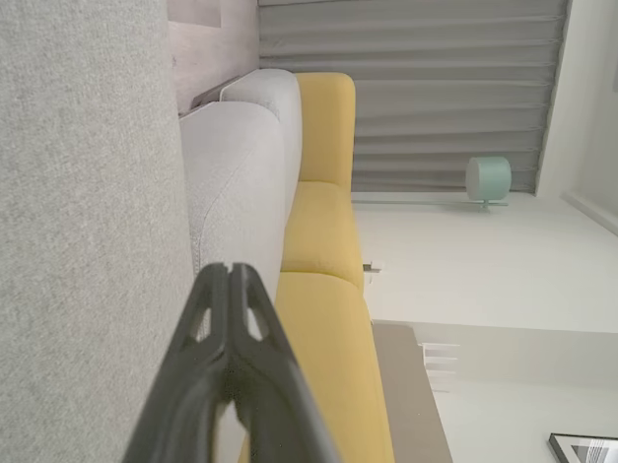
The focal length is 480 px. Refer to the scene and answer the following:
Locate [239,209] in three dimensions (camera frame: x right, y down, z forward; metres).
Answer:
(-0.117, -0.037, 0.802)

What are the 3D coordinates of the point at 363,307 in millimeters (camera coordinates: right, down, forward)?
(178, 260, 1685)

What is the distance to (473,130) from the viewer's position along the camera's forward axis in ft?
12.418

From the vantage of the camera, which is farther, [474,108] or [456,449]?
[474,108]

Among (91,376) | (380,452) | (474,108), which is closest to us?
(91,376)

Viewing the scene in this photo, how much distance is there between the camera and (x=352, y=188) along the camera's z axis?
12.891ft

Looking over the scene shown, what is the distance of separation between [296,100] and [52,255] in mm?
2212

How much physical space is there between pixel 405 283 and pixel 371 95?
1.757m

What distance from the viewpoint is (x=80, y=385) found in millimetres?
196

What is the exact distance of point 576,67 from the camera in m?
3.528

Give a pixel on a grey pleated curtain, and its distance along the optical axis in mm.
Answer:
[411, 13], 3481 mm

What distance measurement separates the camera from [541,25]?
351.7cm

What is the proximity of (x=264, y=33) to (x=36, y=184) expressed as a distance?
360.6 cm

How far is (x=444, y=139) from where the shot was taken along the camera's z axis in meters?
3.805

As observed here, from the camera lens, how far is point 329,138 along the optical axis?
2.884m

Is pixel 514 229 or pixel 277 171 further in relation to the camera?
pixel 514 229

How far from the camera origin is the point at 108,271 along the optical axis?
222 millimetres

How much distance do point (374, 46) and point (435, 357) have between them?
232.8 cm
